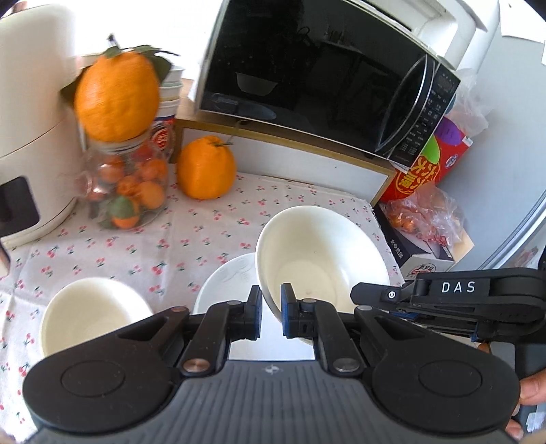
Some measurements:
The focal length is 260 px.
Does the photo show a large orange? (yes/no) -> yes
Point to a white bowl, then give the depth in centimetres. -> (324, 253), 21 cm
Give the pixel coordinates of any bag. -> (423, 212)
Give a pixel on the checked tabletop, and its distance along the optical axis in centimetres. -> I can't spot any checked tabletop.
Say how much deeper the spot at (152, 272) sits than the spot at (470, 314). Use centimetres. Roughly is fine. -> Depth difference is 17 cm.
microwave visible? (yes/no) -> yes
